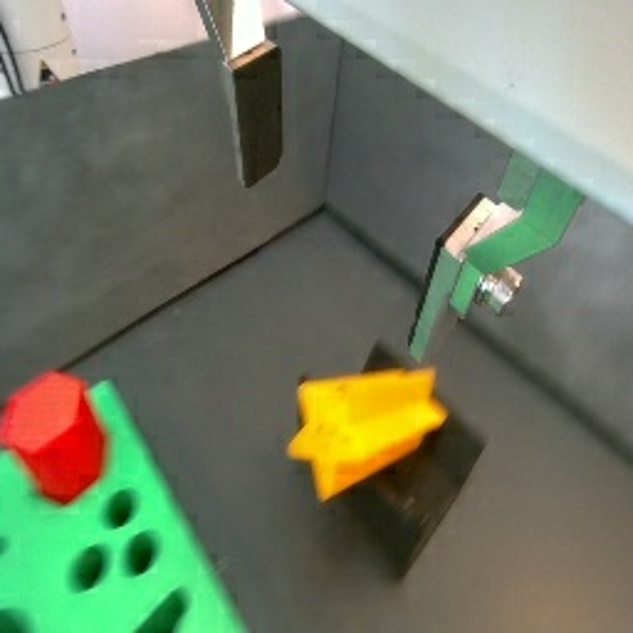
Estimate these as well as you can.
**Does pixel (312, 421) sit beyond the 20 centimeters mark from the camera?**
Yes.

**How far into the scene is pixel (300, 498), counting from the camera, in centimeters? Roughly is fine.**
33 centimeters.

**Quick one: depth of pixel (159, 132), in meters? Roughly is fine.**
0.45 meters.

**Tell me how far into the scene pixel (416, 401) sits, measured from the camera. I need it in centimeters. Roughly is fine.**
32 centimeters.

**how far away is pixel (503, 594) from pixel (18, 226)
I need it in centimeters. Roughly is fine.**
50 centimeters.

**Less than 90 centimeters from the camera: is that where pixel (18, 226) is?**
Yes.

